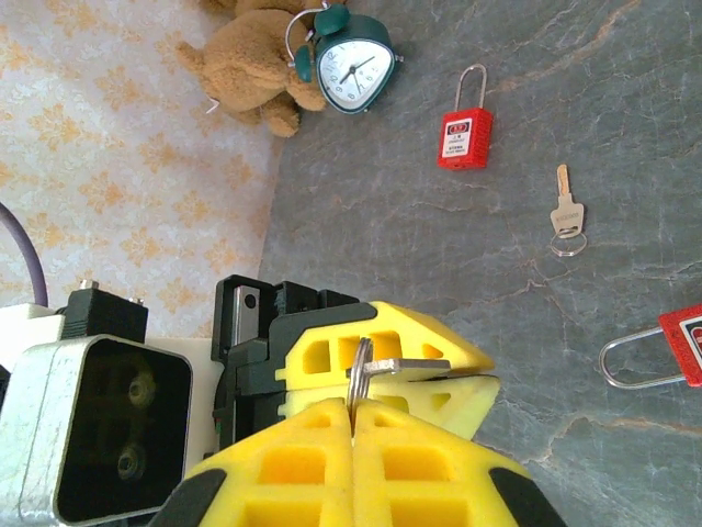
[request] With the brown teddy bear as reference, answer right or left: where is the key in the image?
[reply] Right.
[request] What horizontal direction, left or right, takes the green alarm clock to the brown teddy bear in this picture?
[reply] Left.
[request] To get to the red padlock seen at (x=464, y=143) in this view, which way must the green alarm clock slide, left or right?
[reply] Right.
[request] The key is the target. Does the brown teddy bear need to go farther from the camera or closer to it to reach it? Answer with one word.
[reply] Closer.
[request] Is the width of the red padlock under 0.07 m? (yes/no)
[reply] Yes.
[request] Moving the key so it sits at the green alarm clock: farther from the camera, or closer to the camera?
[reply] Farther.
